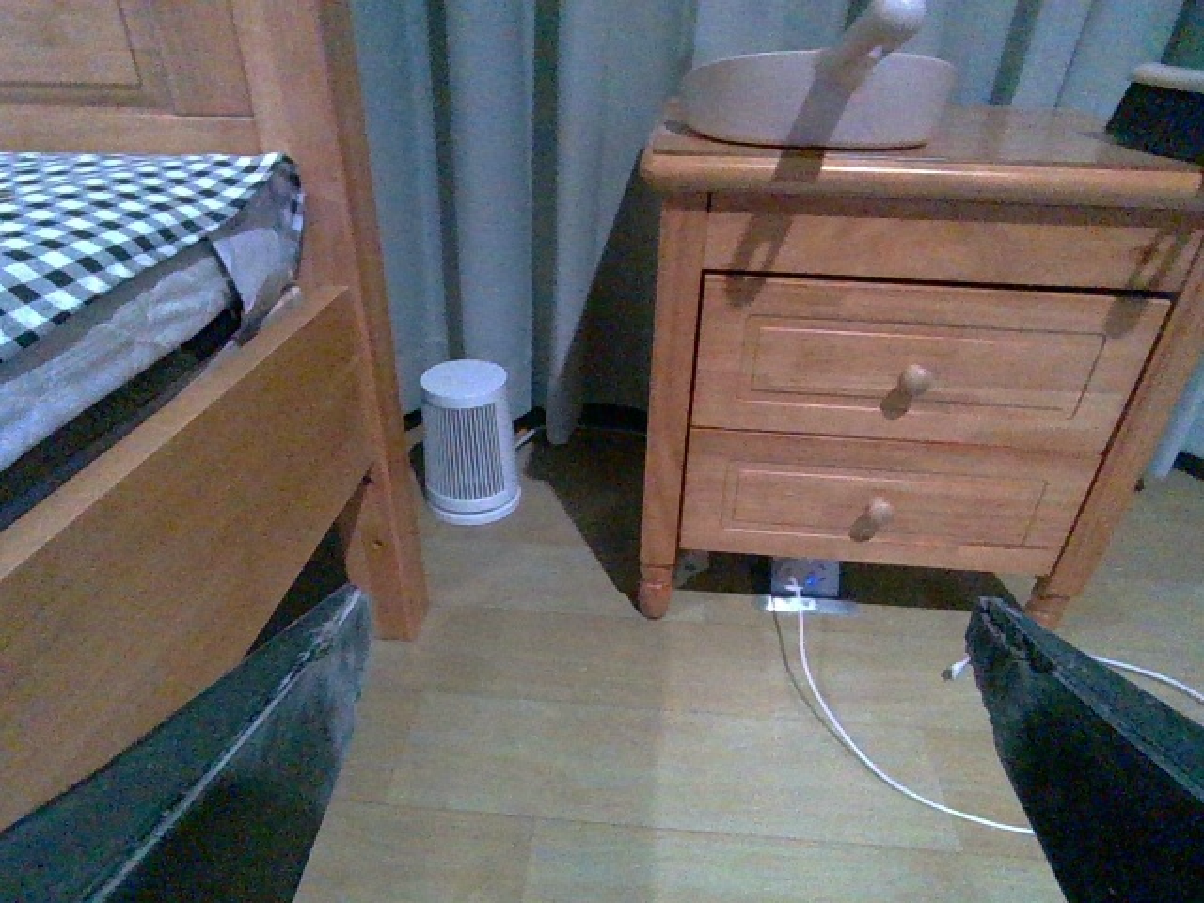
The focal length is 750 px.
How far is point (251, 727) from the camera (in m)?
0.073
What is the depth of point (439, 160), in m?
0.947
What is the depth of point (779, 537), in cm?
76.8
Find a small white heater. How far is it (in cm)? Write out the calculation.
Position in the image: (465, 409)
Opposite edges: (466, 359), (474, 523)
Span in the image = sqrt((474 - 466)^2 + (523 - 359)^2) = 164 px
Actual span ≈ 21.1 cm
Depth = focal length * actual span / span in the image = 750 * 21.1 / 164 = 96.5 cm
